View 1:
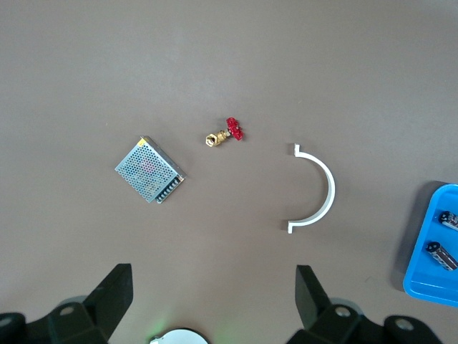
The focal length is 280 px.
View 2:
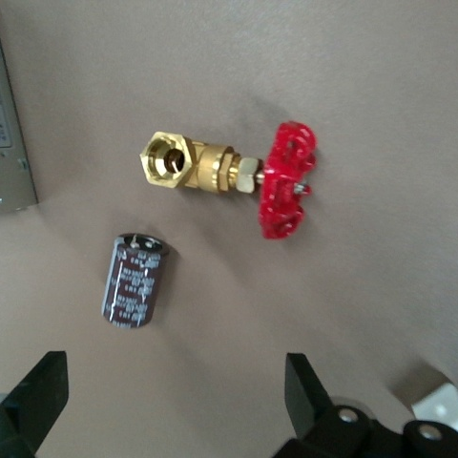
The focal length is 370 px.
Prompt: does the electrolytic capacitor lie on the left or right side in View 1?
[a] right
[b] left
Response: a

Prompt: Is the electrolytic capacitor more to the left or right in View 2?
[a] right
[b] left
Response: b

